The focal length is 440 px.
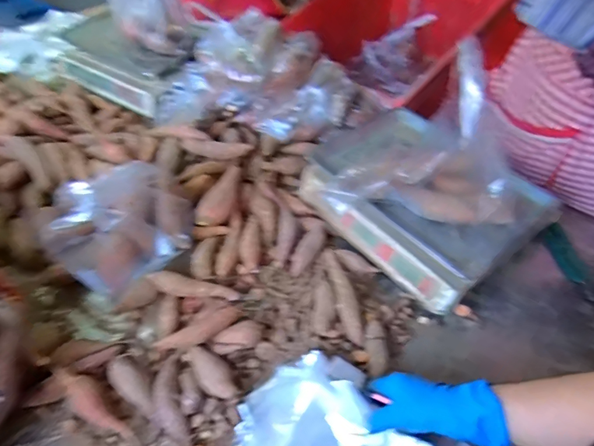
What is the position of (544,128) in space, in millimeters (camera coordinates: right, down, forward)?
(422, -161, 751)

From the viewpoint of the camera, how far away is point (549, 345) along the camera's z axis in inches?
25.09

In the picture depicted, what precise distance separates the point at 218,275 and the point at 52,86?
2.507 feet

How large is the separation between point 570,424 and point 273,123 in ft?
2.251

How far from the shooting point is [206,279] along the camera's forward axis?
26.35 inches

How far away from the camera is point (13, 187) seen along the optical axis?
29.99 inches

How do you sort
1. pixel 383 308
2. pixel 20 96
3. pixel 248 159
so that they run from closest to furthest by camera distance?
pixel 383 308
pixel 248 159
pixel 20 96

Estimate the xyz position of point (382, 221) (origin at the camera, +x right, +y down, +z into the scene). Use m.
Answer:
(0.130, -0.002, 0.671)

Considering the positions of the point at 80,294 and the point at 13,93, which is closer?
the point at 80,294

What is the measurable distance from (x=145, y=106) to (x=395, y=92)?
2.188 feet

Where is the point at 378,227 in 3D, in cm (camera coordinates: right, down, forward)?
(12.6, 0.8, 68.1)

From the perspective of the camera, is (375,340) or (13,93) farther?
(13,93)

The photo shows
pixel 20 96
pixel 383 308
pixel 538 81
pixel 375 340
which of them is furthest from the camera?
pixel 20 96

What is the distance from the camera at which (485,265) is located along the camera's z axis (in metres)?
0.603

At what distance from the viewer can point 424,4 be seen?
140.1 centimetres

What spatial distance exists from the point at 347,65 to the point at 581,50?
0.908 metres

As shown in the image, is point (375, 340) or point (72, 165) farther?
point (72, 165)

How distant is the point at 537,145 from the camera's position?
772 millimetres

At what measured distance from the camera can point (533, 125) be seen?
0.767 m

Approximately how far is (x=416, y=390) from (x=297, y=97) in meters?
0.625

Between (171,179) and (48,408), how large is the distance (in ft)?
1.223

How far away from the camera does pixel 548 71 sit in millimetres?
723

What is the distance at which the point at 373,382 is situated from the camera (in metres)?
0.536
